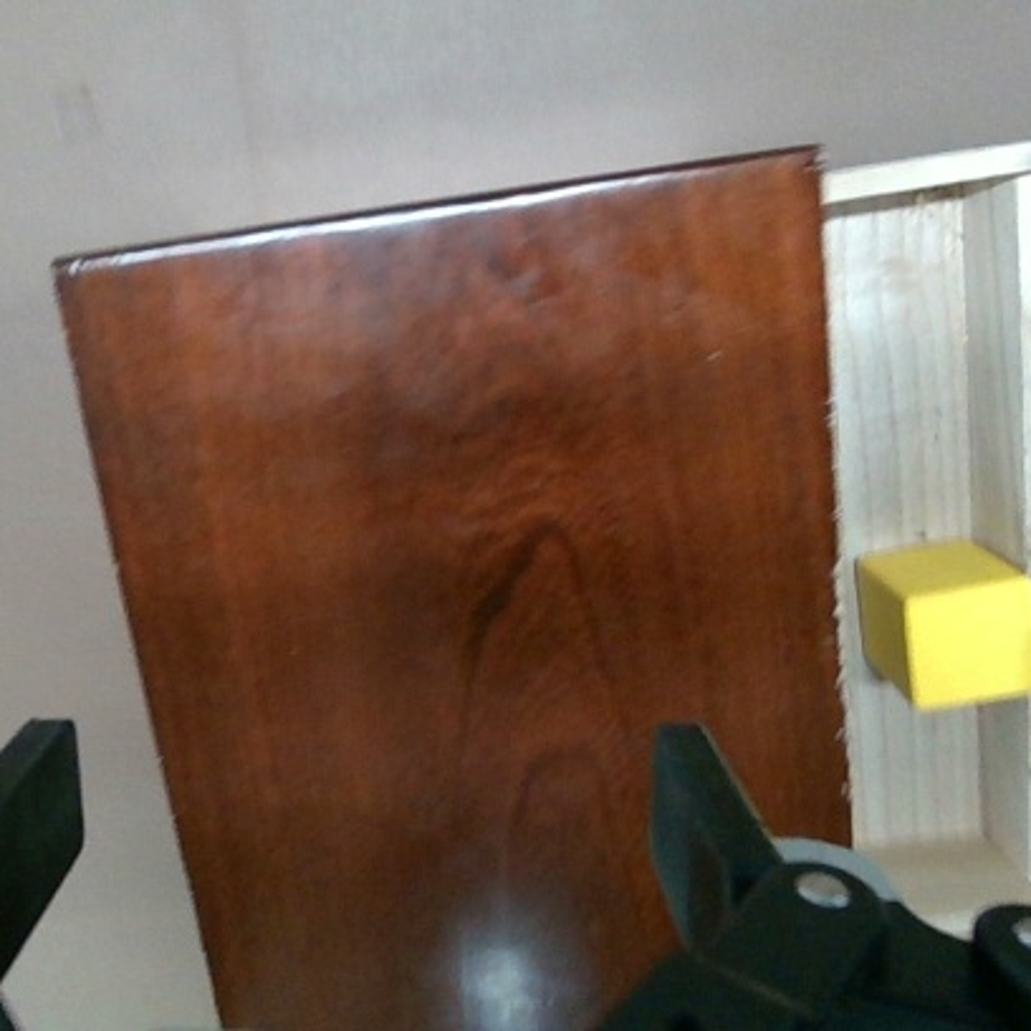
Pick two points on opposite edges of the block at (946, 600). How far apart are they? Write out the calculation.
Real size ≈ 6.8 cm
Endpoints: (940, 542), (957, 708)
Size in pixels = √((957 - 940)² + (708 - 542)²) = 167 px
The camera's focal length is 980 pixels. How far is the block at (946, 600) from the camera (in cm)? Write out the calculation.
Distance = focal length × real size / size in pixels = 980 × 6.8 / 167 = 39.9 cm
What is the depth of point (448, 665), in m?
0.358
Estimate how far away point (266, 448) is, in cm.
34.4
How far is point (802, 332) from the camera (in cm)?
32.0
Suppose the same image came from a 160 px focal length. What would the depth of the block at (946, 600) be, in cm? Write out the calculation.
Distance = focal length × real size / size in pixels = 160 × 6.8 / 167 = 6.5 cm
